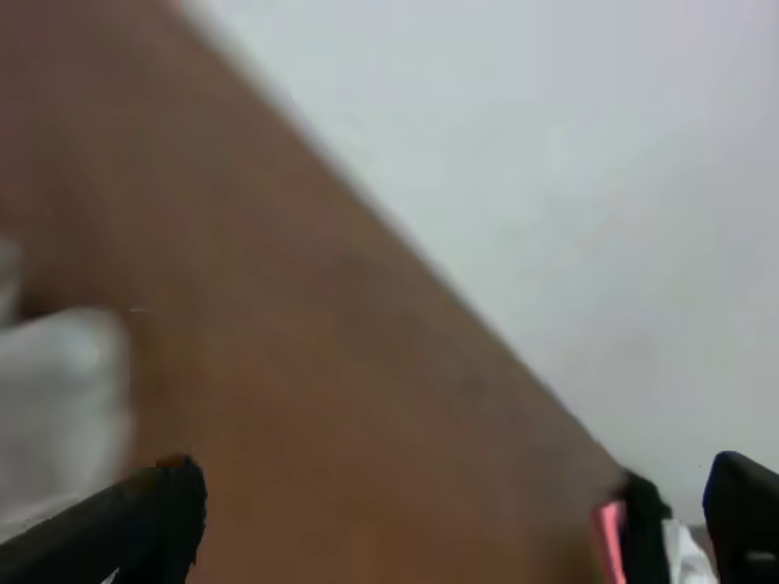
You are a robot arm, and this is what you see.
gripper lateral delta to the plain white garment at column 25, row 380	Left by 152 mm.
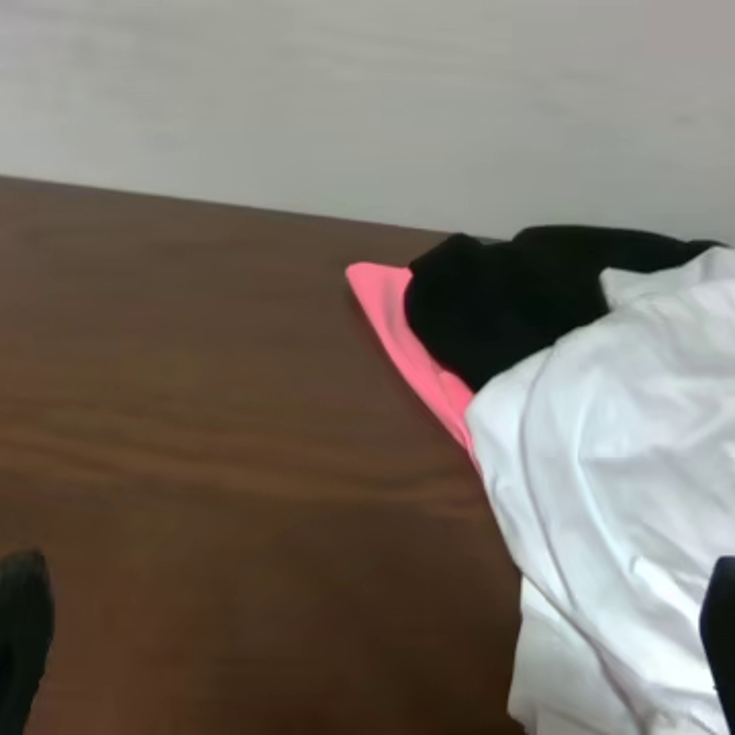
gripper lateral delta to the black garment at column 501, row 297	Right by 80 mm.
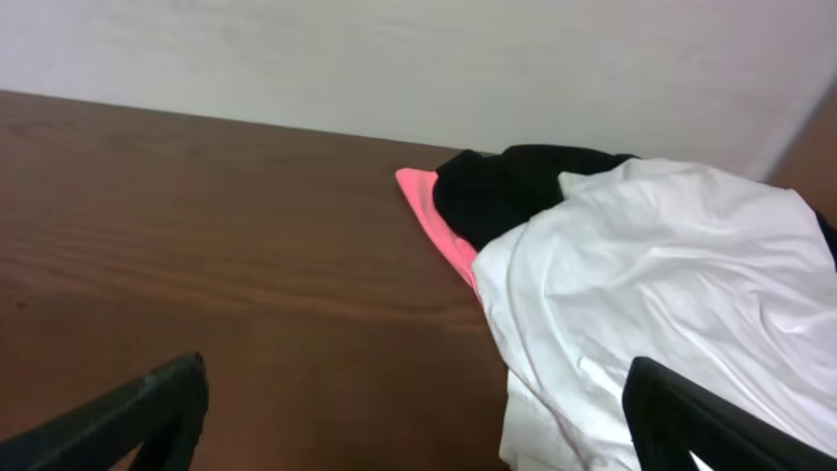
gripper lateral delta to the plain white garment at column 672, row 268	Right by 243 mm.
